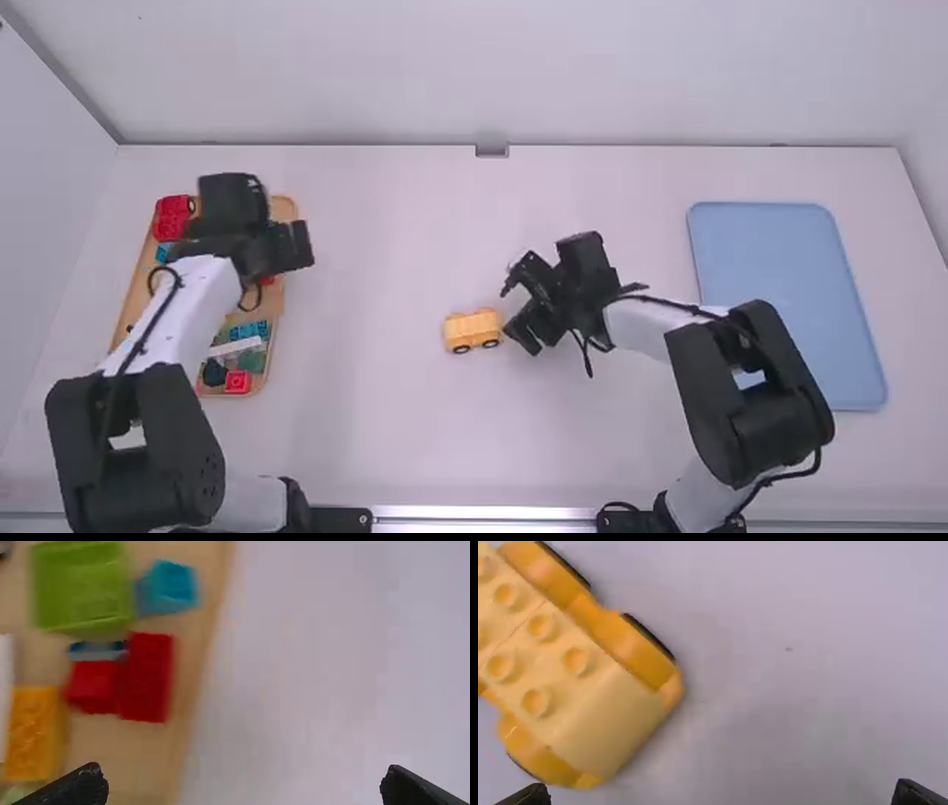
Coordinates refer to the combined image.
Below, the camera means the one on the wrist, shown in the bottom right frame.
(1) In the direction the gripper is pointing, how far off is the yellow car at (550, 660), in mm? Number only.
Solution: 24
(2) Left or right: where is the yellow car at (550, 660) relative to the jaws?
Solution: left
